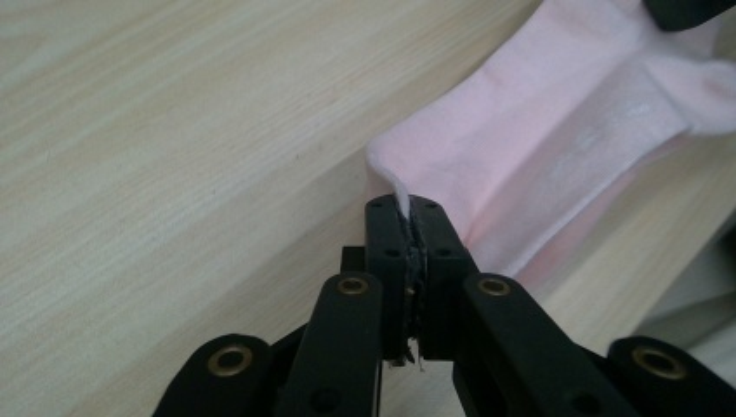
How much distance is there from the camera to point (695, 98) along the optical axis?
0.144 metres

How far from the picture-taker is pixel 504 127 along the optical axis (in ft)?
0.484

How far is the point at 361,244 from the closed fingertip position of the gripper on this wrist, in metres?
0.030

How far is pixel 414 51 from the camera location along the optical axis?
6.73 inches

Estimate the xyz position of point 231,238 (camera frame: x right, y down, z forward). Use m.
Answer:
(-0.049, 0.011, 0.136)

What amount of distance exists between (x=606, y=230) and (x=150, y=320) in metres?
0.175

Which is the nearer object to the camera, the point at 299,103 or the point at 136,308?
the point at 136,308

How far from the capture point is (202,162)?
14.3 cm

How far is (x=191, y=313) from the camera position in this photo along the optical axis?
12.7 cm

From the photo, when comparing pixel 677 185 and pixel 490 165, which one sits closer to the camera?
pixel 490 165

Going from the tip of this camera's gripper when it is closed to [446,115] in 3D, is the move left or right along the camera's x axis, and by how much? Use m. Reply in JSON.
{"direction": "right", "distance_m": 0.021}

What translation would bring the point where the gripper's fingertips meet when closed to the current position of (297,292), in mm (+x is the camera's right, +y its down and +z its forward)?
(-34, 22, 19)

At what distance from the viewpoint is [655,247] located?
0.154 meters

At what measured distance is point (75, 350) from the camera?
119mm

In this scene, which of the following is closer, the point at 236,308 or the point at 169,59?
the point at 236,308

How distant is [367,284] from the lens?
72 millimetres

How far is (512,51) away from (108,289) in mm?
181

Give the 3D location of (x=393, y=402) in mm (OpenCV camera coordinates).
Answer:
(8, 64, 125)

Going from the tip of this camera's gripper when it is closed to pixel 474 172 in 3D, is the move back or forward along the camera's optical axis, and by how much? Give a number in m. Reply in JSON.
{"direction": "forward", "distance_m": 0.025}

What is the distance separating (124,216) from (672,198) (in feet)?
0.727

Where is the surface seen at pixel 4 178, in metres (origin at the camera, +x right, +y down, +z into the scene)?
(-0.130, -0.011, 0.134)

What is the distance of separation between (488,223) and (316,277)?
6.4 cm

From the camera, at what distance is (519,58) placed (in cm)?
16.1

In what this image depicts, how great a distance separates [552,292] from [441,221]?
79 mm
